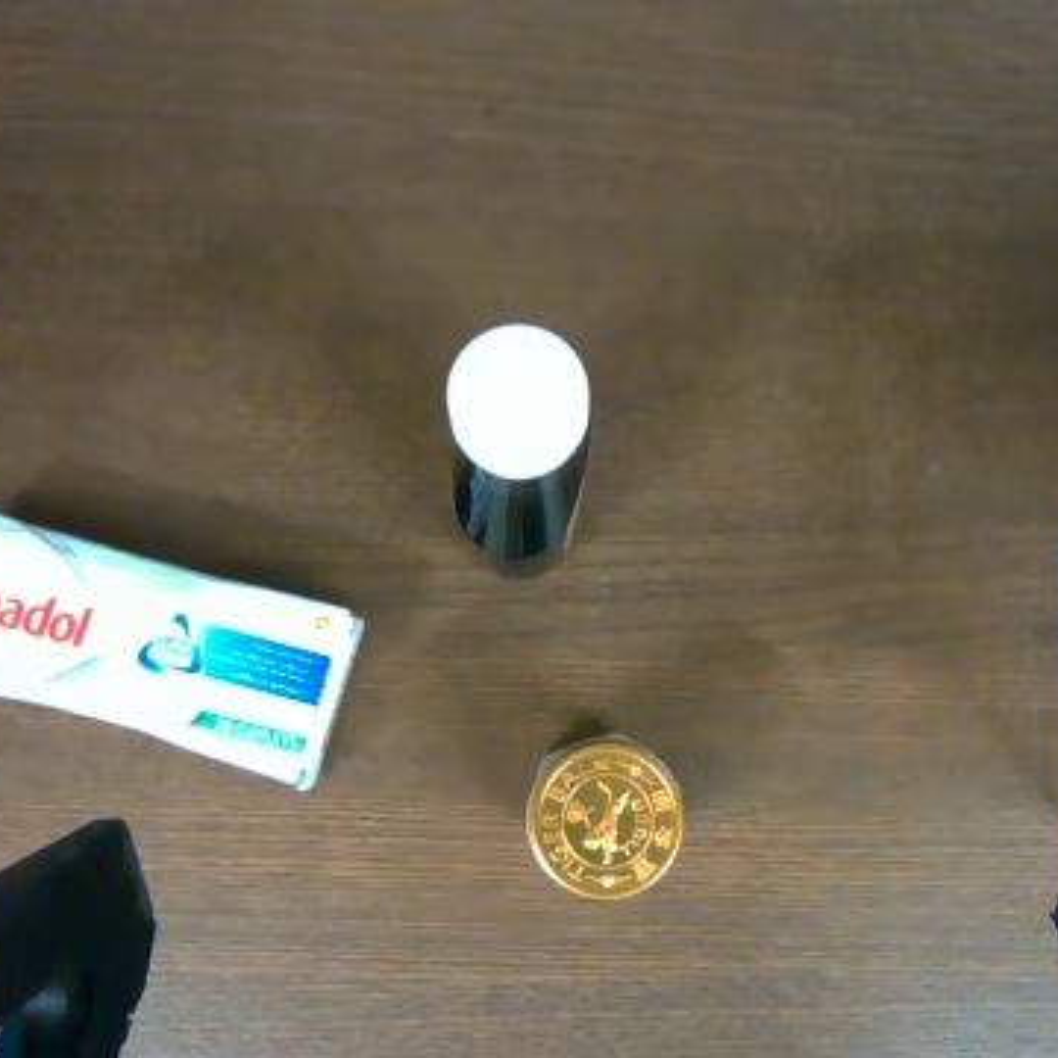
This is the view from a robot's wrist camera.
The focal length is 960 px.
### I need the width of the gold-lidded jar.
4.0cm

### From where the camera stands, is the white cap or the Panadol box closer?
the white cap

